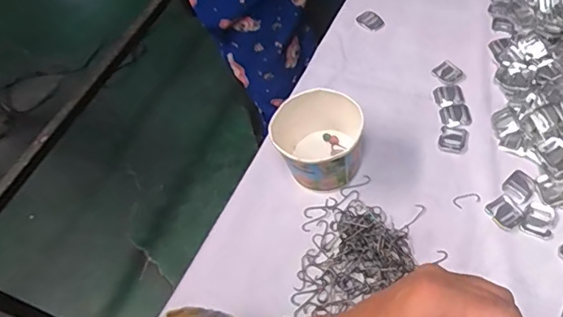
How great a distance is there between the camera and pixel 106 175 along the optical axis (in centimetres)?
161.3

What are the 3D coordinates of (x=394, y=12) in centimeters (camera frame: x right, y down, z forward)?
(16.2, -21.0, 66.5)

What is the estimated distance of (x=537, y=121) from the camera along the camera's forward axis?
0.49 m

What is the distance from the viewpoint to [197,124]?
1623 mm

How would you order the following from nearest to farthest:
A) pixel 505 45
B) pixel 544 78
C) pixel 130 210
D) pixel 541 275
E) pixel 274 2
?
pixel 541 275, pixel 544 78, pixel 505 45, pixel 274 2, pixel 130 210

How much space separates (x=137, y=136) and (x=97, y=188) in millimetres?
239

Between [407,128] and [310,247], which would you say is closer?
[310,247]

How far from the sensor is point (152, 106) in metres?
1.91

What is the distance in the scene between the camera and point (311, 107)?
0.53m

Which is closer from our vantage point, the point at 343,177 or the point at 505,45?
the point at 343,177

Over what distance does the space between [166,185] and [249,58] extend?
66.7 cm

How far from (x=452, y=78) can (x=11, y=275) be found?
4.608 feet

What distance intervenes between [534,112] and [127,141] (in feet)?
4.63

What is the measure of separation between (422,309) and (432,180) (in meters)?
0.29

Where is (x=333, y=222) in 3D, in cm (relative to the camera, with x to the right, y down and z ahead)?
(5.6, 6.6, 50.9)

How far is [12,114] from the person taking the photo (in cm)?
183.4

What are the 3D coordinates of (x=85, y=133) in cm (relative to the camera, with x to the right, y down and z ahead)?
(-66.1, -9.3, 185.8)

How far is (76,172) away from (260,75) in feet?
2.84

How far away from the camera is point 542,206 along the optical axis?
1.508ft

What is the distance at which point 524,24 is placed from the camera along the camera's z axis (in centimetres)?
59.2

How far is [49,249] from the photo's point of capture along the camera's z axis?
1541mm

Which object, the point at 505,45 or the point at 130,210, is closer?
the point at 505,45

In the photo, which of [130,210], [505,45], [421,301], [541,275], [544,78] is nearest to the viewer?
[421,301]
